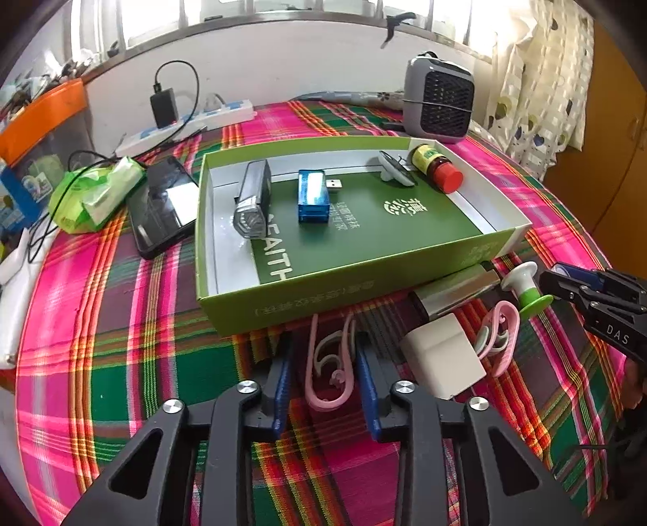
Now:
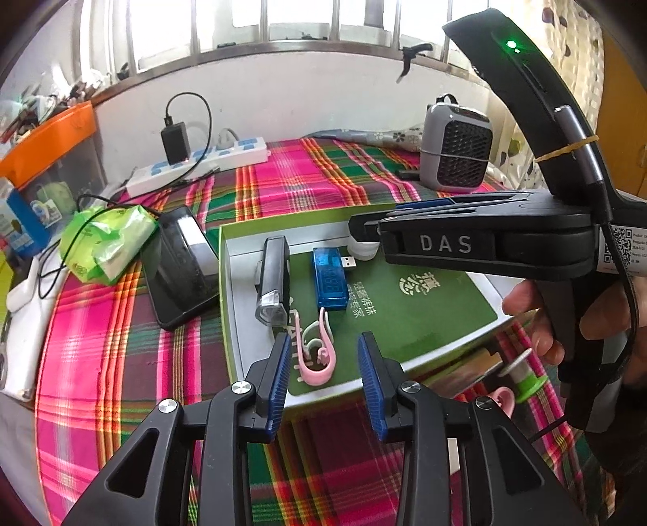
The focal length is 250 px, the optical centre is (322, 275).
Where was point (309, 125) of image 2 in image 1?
[295, 90]
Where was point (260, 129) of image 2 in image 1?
[246, 94]
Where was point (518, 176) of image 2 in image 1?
[506, 138]
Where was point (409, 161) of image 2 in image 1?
[393, 117]
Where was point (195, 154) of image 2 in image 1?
[183, 117]
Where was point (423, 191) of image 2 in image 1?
[407, 136]
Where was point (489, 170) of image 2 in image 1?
[476, 130]
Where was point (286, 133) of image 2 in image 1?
[272, 97]
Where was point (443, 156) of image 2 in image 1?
[425, 104]
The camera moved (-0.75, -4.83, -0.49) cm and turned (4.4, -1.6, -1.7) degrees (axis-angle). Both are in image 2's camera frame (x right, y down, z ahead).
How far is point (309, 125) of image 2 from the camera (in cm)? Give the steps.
Match in image 1: (295, 90)
Lens distortion: too large to triangulate
Depth ≈ 45.7 cm
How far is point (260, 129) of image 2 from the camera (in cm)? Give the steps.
Match in image 1: (246, 94)
Lens distortion: too large to triangulate
Depth ≈ 43.8 cm
